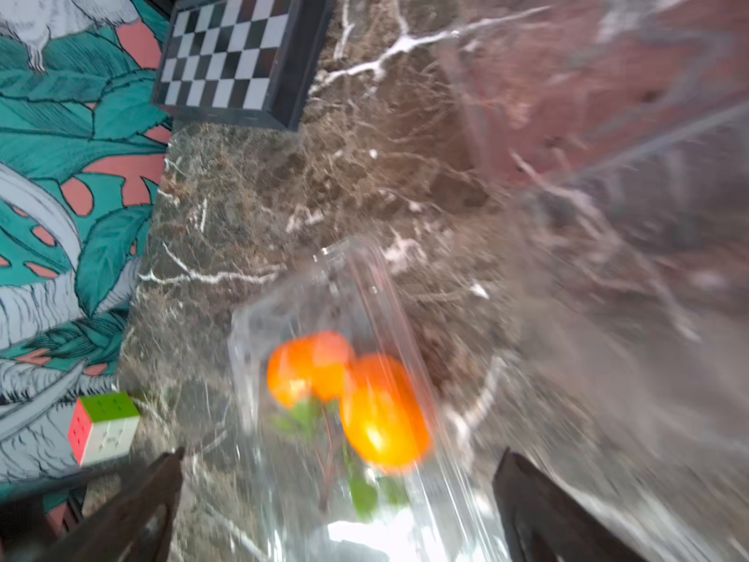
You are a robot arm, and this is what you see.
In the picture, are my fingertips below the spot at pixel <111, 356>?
Yes.

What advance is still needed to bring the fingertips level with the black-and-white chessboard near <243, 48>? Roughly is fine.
It's 32 centimeters.

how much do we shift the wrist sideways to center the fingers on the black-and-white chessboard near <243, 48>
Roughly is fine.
About 10 centimeters left, I think.

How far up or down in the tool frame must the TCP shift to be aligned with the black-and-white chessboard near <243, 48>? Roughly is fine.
Move the gripper 15 centimeters up.

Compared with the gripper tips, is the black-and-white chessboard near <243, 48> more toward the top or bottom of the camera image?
The black-and-white chessboard near <243, 48> is nearer the top of the camera image than the gripper tips.

